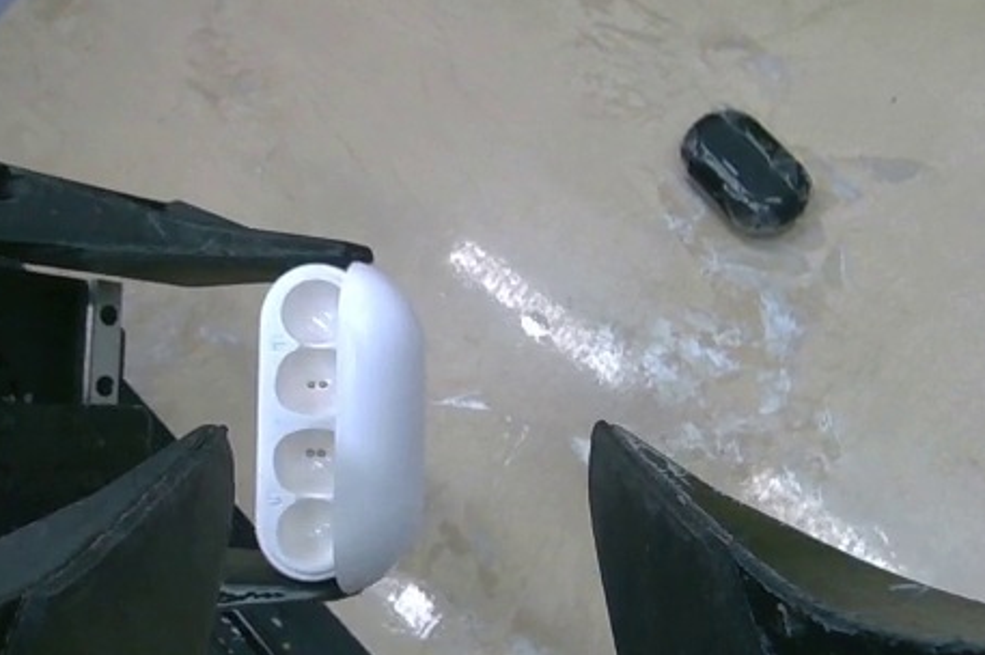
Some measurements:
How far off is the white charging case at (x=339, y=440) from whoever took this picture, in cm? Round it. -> Around 18 cm.
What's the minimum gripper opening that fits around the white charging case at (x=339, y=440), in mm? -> The white charging case at (x=339, y=440): about 36 mm.
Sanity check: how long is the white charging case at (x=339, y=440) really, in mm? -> It measures roughly 67 mm.
